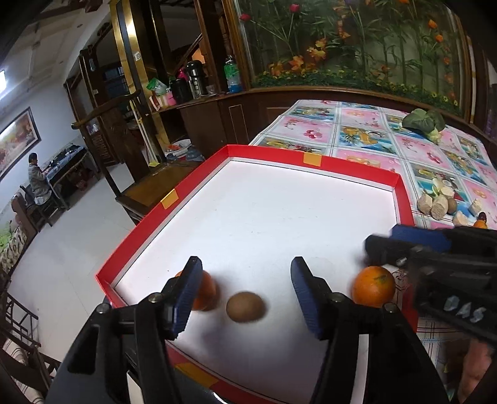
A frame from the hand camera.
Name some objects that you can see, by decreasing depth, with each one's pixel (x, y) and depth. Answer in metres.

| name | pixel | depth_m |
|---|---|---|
| black thermos | [194, 69] | 1.368 |
| blue green plastic bottle | [231, 69] | 1.152 |
| wooden chair | [150, 185] | 0.903 |
| orange fruit | [205, 300] | 0.123 |
| brown kiwi fruit | [242, 306] | 0.115 |
| orange fruit | [374, 286] | 0.100 |

